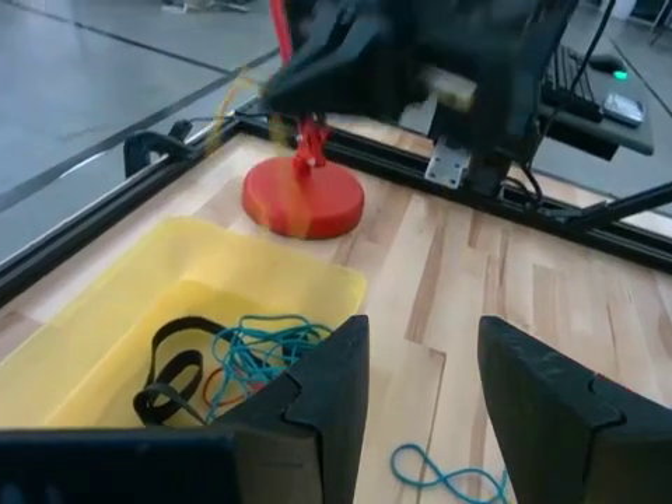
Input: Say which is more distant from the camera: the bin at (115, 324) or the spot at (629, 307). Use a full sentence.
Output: Comparing the bin at (115, 324) with the spot at (629, 307), the object at greater depth is the spot at (629, 307).
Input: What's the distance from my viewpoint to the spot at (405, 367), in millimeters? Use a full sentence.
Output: Along the camera's viewing axis, the spot at (405, 367) is 402 mm out.
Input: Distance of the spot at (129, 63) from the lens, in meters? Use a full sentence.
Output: The z-distance from the camera to the spot at (129, 63) is 3.105 m.
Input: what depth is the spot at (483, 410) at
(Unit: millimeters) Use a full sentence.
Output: In this image, the depth of the spot at (483, 410) is roughly 378 mm.
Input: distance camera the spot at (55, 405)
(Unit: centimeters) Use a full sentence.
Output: Along the camera's viewing axis, the spot at (55, 405) is 33.3 cm out.
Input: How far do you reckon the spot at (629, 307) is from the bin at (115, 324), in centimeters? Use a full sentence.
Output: The bin at (115, 324) lies at a distance from the spot at (629, 307) of about 55.1 cm.
